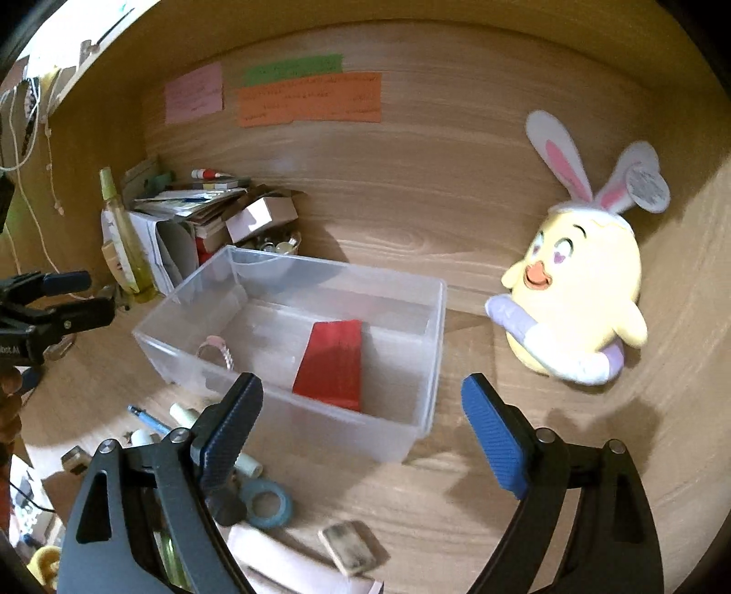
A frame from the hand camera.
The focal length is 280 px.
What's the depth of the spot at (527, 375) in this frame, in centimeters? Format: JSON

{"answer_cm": 25.9}

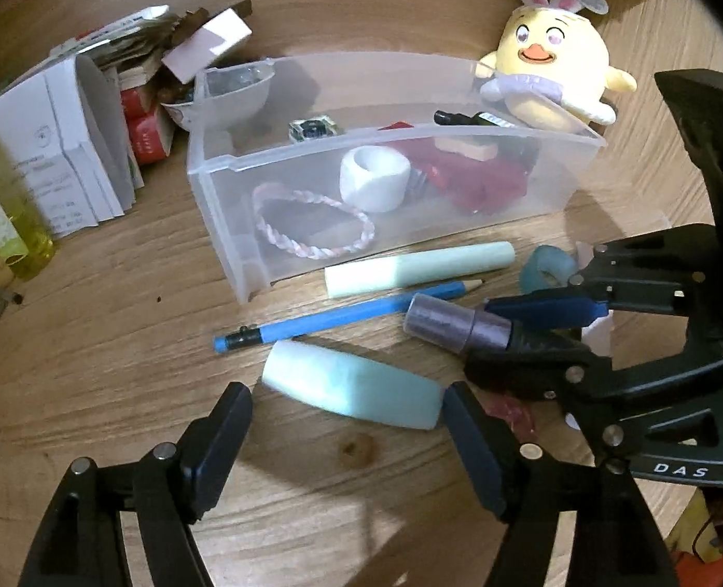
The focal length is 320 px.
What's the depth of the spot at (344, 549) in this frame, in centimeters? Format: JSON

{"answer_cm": 9.0}

